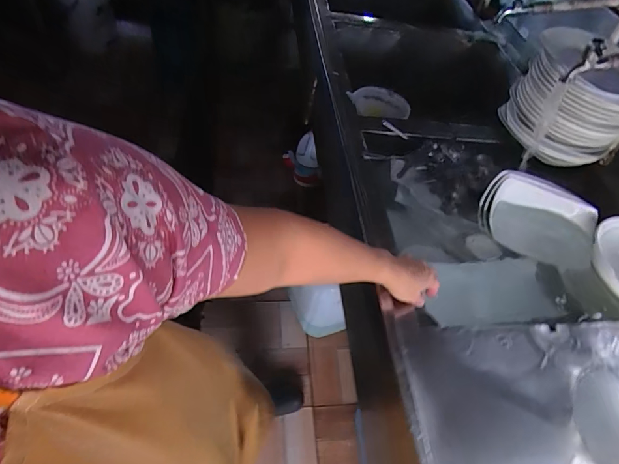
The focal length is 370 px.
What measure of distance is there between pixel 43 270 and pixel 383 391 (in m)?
1.270

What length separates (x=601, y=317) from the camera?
0.655 meters

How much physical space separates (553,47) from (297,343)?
1.125 meters

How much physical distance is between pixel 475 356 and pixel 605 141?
0.599 metres

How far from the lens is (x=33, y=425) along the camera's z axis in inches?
5.71

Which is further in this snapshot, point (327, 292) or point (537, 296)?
point (327, 292)

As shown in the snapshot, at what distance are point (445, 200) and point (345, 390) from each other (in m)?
0.784

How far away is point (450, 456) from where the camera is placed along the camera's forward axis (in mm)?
480

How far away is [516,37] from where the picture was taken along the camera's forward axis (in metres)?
1.182

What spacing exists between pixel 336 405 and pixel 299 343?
0.792 ft

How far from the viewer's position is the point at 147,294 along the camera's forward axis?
18.5cm

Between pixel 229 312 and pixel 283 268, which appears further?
pixel 229 312

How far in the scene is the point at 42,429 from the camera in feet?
0.482

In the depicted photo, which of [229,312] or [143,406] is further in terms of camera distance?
[229,312]

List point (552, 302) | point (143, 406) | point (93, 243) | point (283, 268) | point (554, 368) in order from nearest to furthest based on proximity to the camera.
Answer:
point (93, 243) < point (143, 406) < point (283, 268) < point (554, 368) < point (552, 302)

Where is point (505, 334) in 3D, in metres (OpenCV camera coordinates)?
(0.315, 0.165, 0.601)

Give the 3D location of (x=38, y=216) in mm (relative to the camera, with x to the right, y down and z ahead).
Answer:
(-102, -6, 140)

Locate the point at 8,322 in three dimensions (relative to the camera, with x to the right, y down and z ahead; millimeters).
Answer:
(-112, 34, 139)

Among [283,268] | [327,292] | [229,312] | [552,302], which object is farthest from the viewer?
[229,312]

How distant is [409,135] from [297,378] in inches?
34.65

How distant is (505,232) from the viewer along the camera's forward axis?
78.4cm

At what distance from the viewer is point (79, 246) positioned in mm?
154

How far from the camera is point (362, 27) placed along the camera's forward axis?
116.9 cm
